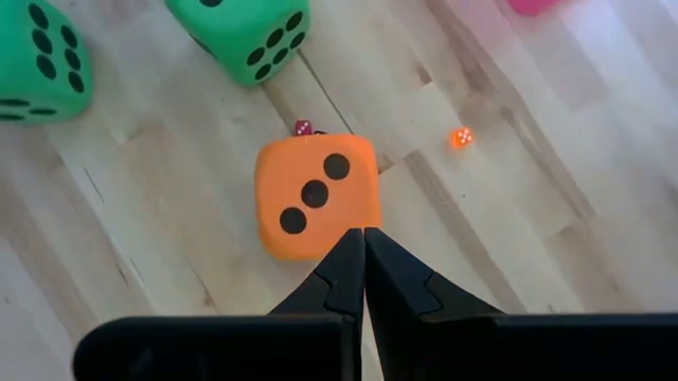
Input: If the robot's rightward approach in the camera view was meant to end in line with the bright green die near (250, 32), which error did it make, stopped short or overshot?
Output: overshot
Input: Hand placement for shoving the bright green die near (250, 32) toward the gripper: left or right side of it, from the camera's view?
Output: left
Input: Sweeping a ruler's edge top-to-bottom across the picture, which object does it meet first, the bright green die near (250, 32) or the orange die near (316, 180)?
Output: the bright green die
